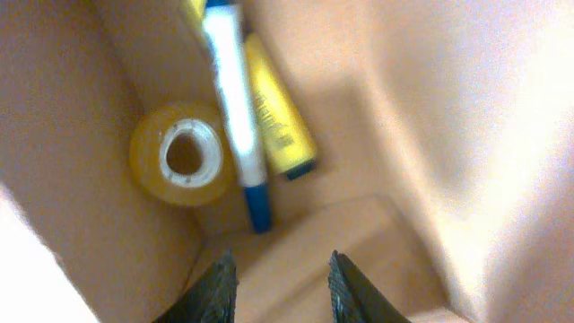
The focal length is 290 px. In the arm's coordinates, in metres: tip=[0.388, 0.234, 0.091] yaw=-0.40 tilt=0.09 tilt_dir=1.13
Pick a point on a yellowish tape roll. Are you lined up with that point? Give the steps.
Yellowish tape roll: pixel (180, 152)
Where the gripper would land: (284, 168)
Error right in the picture ≈ -0.056 m
Error up in the picture ≈ 0.015 m
Picture right, in the arm's axes = (cos(yaw), sin(yaw)) = (cos(-0.40), sin(-0.40)) = (0.921, -0.389)
Picture up, in the arm's axes = (-sin(yaw), cos(yaw)) = (0.389, 0.921)
Move = error right × picture right + error up × picture up = -0.056 × (0.921, -0.389) + 0.015 × (0.389, 0.921) = (-0.046, 0.036) m
New position = tip + move = (0.388, 0.234) + (-0.046, 0.036) = (0.342, 0.270) m
Distance to move = √((-0.046)² + 0.036²) = 0.058 m
Lined up (within 0.02 m)? 0.058 ≥ 0.02, so no
